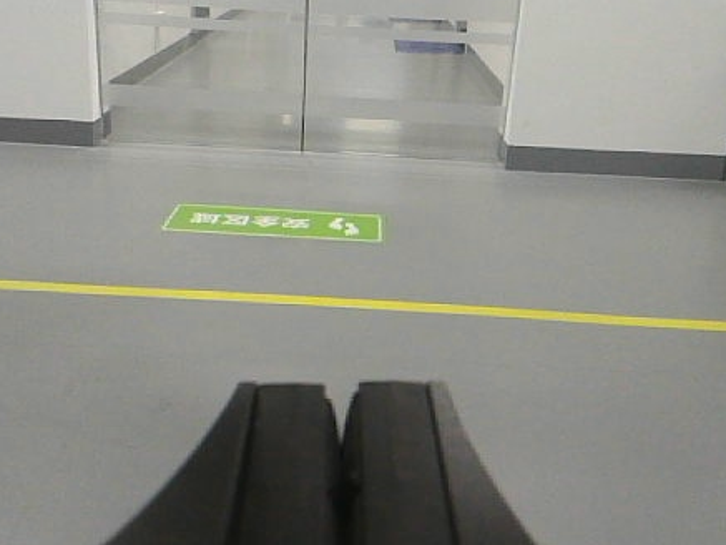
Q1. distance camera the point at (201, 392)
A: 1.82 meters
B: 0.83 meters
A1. A

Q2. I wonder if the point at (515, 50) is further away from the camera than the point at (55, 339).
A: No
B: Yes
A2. B

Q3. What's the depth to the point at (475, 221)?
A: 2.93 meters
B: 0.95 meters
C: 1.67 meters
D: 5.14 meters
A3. A

